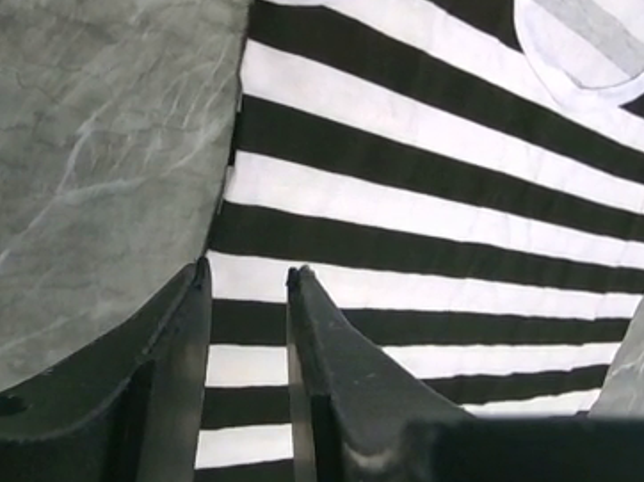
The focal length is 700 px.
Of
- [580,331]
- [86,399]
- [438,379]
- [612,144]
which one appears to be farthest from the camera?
[580,331]

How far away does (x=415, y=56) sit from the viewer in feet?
0.949

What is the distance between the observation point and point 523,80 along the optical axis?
1.128ft

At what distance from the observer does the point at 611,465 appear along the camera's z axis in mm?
34

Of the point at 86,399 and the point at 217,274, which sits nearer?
the point at 86,399

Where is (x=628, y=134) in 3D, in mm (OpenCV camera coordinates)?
(187, -66, 434)

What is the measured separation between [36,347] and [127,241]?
0.046 meters

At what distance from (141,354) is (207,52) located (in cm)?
15.5

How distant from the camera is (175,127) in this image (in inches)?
9.00

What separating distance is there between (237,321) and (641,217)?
0.331 meters

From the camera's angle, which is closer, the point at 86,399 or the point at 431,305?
the point at 86,399

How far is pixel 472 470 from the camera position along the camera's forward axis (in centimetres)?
3.3

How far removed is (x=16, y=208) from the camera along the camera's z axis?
20.4 centimetres

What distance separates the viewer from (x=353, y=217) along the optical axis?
0.301 m

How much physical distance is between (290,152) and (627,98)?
0.821 ft

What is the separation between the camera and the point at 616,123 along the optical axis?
0.420 m

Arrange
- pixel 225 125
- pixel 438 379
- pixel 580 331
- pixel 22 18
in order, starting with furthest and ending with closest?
pixel 580 331 > pixel 438 379 > pixel 225 125 > pixel 22 18

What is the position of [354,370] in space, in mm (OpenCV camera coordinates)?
(4, 17, 91)

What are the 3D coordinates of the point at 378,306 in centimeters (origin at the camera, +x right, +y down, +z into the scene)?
(2.6, 3.1, 33.4)

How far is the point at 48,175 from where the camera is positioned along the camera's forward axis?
0.206m

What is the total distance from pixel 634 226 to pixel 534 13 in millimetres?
215

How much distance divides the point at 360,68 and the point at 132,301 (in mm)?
124
